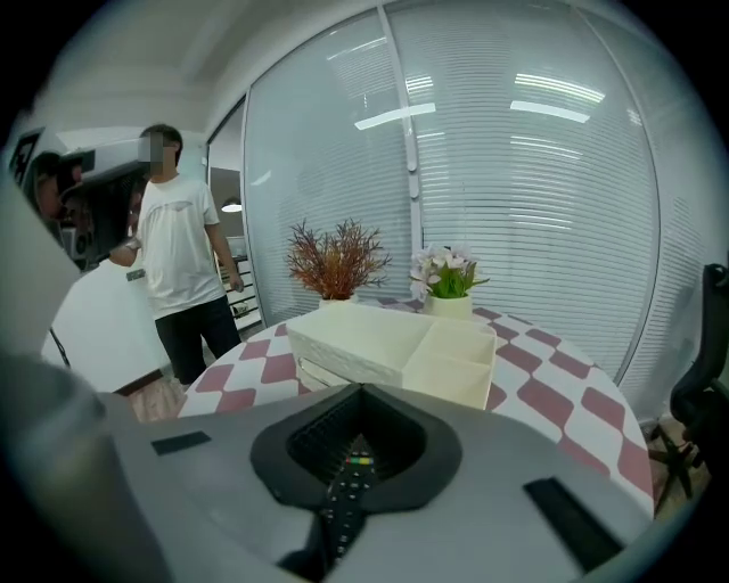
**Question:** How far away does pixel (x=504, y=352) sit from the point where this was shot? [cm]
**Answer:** Approximately 27.1 cm

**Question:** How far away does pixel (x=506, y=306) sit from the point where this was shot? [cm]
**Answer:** Approximately 52.4 cm

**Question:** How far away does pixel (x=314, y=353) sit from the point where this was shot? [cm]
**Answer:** Approximately 19.1 cm

